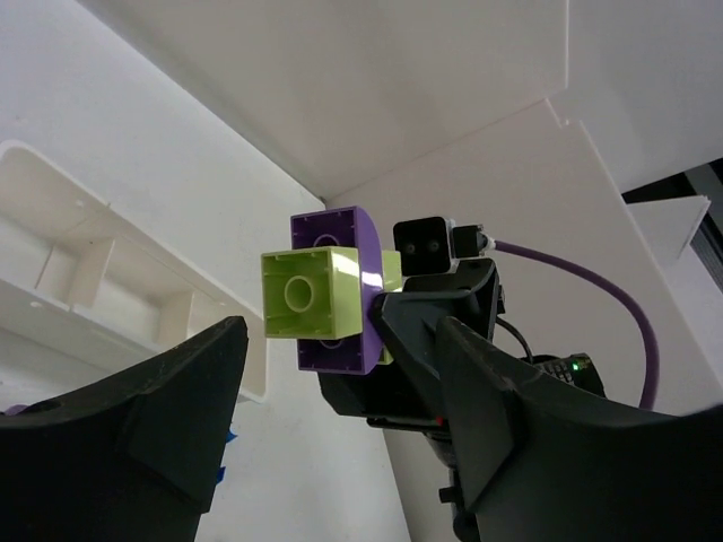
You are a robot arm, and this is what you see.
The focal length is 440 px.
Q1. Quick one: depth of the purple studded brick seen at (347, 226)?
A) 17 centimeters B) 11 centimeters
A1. A

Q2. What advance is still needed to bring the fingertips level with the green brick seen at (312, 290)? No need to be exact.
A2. 1 centimeter

